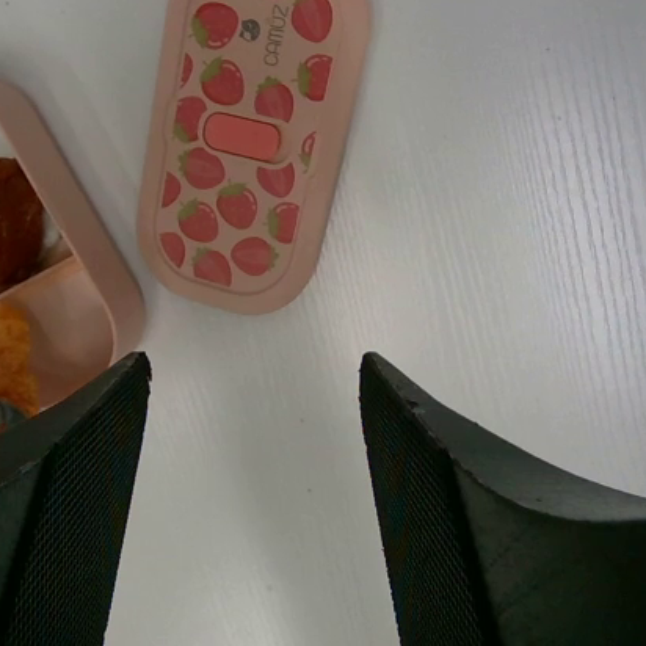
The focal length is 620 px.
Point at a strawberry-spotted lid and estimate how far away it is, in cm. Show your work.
Pixel: (267, 27)
Edges: (156, 100), (344, 142)
Size in the image = sqrt((344 - 156)^2 + (142 - 100)^2) = 193 px
True size ≈ 10.1 cm
Depth = focal length * true size / size in the image = 620 * 10.1 / 193 = 32.4 cm
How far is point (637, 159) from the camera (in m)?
0.276
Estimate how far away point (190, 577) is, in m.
0.408
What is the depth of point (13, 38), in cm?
34.3
